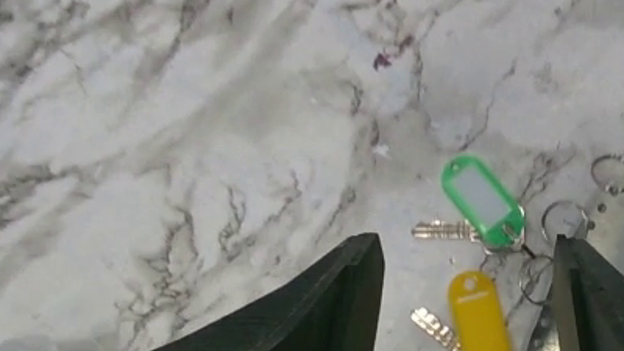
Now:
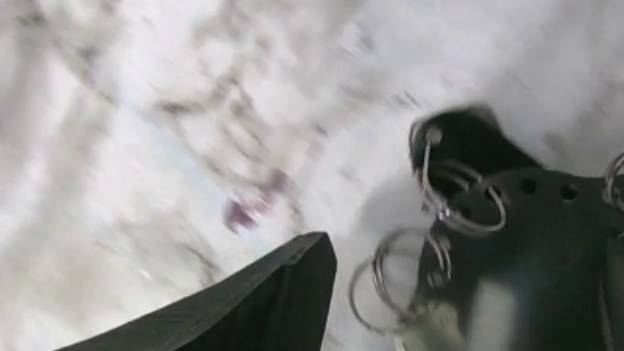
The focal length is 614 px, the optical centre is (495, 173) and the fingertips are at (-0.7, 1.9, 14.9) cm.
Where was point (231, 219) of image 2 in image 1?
[376, 63]
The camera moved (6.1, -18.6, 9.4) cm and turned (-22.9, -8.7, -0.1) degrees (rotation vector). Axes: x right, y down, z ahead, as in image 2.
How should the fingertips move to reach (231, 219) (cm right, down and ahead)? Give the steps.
In image 1: (376, 63)
Lens distortion: small
Corrected for the turn = (376, 63) rotated by (22.9, 8.7, 0.1) degrees = (460, -222)
Parallax in y = -222 - 219 = -441 px
Pixels from centre = -222 - 173 = -395 px
Depth = (focal length * move down - pixels from centre * move ahead) / parallax = (614 * (-18.6) - (-395) * 9.4) / (-441) = (-11420.4 - (-3713)) / (-441) = -7707.4 / (-441) = 17.5 cm
Right of the camera = (x - centre x) * depth / focal length = (231 - 495) * 17.5 / 614 = -7.5 cm
Down from the camera = (y - centre y) * depth / focal length = (219 - 173) * 17.5 / 614 = 1.3 cm
Offset = (right, down, depth) - fingertips = (-7.5, 1.3, 17.5) - (-0.7, 1.9, 14.9) = (-6.8, -0.6, 2.6) cm
Between the fingers? no
